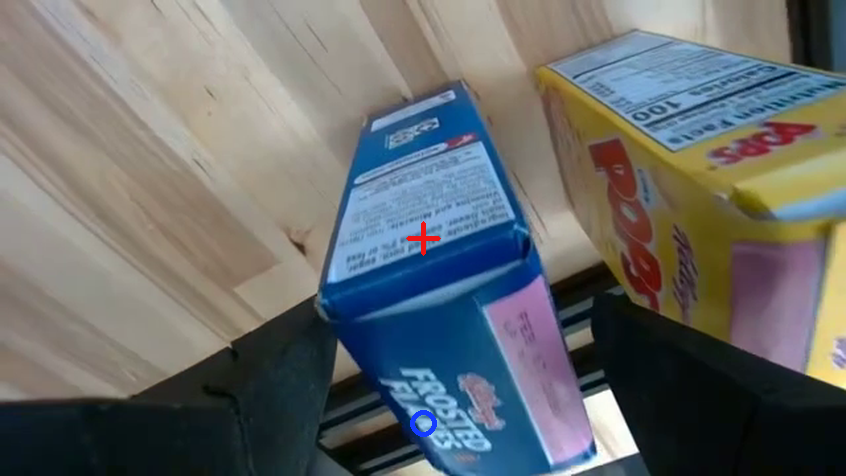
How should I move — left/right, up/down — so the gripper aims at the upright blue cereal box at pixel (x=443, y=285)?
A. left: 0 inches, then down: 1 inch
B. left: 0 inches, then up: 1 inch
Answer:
B
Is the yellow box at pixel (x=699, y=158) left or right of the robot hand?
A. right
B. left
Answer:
A
